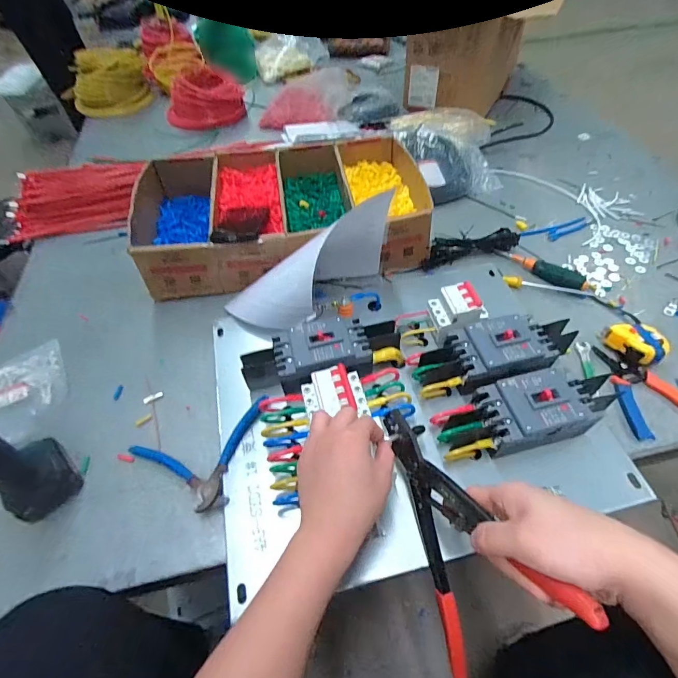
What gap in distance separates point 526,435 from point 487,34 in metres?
1.015

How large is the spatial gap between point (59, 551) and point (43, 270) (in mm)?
539

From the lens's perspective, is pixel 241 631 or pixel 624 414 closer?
pixel 241 631

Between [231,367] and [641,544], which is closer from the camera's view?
[641,544]

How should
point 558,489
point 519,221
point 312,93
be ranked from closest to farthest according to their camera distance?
point 558,489
point 519,221
point 312,93

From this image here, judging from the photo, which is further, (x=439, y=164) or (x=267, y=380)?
(x=439, y=164)

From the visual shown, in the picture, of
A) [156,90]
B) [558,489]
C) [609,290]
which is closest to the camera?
[558,489]

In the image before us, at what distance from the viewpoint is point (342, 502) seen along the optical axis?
1.197ft

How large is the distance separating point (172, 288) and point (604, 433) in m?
0.689

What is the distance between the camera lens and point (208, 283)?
710mm

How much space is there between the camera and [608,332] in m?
0.626

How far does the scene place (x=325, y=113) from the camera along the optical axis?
114.2 cm

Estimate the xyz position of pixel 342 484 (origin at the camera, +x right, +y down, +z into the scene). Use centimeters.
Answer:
(0.4, 13.6, 37.3)

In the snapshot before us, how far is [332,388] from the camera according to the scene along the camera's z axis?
1.634 feet

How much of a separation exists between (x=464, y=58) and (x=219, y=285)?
90.1 cm

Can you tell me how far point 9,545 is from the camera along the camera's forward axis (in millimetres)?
481

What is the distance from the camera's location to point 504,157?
39.88 inches

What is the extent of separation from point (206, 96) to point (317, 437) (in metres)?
1.209

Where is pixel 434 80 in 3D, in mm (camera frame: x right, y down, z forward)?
(267, -725, 1128)

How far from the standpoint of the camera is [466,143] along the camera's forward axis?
3.163 ft

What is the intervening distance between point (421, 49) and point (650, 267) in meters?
0.826

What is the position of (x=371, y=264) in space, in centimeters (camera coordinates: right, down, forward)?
(6.0, -13.6, 73.1)

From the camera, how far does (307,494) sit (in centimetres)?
38.8
